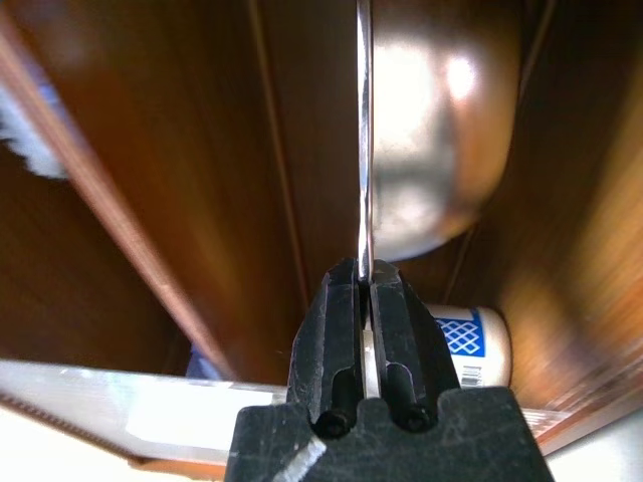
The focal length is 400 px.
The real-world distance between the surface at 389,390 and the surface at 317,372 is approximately 1.4 cm.
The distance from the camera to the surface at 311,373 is 7.3 cm.
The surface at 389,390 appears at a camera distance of 7.3 cm.
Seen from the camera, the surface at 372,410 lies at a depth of 6.3 cm.
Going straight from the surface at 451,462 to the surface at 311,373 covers 2.8 cm.
